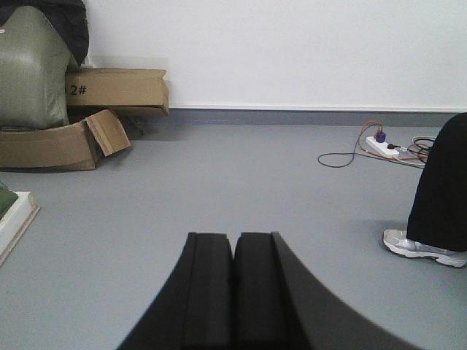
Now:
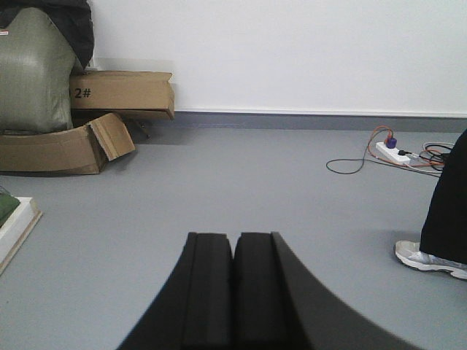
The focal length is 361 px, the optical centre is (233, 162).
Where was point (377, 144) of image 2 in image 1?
[367, 139]
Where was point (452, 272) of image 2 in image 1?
[437, 258]
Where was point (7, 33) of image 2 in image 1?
[3, 31]
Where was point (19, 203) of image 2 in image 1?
[17, 197]
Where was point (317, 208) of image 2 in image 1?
[309, 200]
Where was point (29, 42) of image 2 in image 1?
[25, 40]
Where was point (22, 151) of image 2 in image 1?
[20, 147]
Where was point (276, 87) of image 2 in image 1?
[268, 84]
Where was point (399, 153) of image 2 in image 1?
[388, 147]
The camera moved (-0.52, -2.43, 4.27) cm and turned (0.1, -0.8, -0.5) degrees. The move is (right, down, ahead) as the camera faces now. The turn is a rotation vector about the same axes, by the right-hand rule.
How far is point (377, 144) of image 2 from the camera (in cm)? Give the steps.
In image 1: (367, 139)
Lens distortion: small
Without the rotation = (367, 139) rotated by (-0.1, 0.8, 0.5) degrees = (373, 141)
Disparity in x = 373 - 377 = -4 px, too small to triangulate
Estimated depth ≈ 209.4 cm
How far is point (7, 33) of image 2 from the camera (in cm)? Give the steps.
In image 1: (3, 31)
Lens distortion: small
Without the rotation = (3, 31) rotated by (-0.1, 0.8, 0.5) degrees = (11, 31)
Disparity in x = 11 - 7 = 4 px, too small to triangulate
Estimated depth ≈ 162.6 cm
